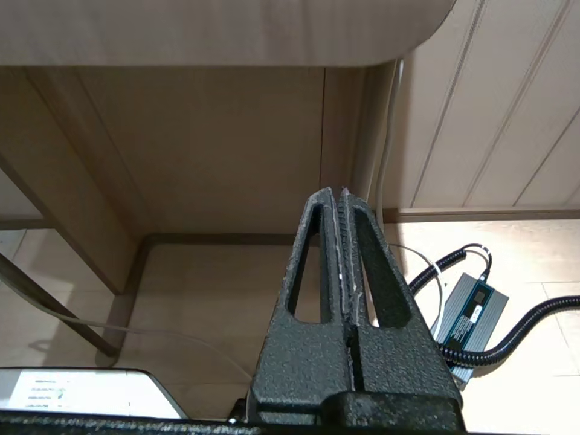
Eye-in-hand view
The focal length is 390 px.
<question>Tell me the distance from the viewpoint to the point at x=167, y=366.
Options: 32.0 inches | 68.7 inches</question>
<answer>32.0 inches</answer>
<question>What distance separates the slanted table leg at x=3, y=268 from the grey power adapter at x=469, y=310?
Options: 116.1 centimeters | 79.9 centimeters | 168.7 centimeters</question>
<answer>79.9 centimeters</answer>
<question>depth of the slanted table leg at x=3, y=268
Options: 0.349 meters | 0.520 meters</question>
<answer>0.520 meters</answer>
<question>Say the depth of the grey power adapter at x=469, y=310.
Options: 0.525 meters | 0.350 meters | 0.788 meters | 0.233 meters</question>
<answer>0.788 meters</answer>
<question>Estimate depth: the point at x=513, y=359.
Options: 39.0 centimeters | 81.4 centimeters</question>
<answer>81.4 centimeters</answer>
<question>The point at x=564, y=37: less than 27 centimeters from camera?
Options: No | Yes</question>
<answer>No</answer>
